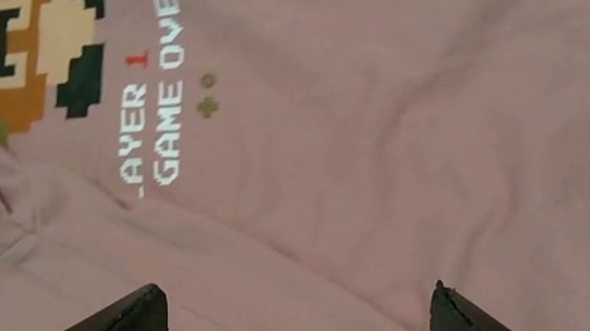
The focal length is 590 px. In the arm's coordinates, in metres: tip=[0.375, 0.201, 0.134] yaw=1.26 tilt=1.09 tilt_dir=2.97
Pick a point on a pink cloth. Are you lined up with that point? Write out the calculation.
Pink cloth: pixel (294, 96)
Spot straight below the gripper: (371, 320)
Error right in the picture ≈ -0.036 m
Error up in the picture ≈ 0.106 m
Picture right, in the arm's axes = (cos(yaw), sin(yaw)) = (cos(1.26), sin(1.26)) = (0.306, 0.952)
Picture up, in the arm's axes = (-sin(yaw), cos(yaw)) = (-0.952, 0.306)
Move = error right × picture right + error up × picture up = -0.036 × (0.306, 0.952) + 0.106 × (-0.952, 0.306) = (-0.112, -0.002) m
Target = tip + move = (0.375, 0.201) + (-0.112, -0.002) = (0.263, 0.199) m
Distance to move = √((-0.112)² + (-0.002)²) = 0.112 m
Lined up (within 0.02 m)? 0.112 ≥ 0.02, so no
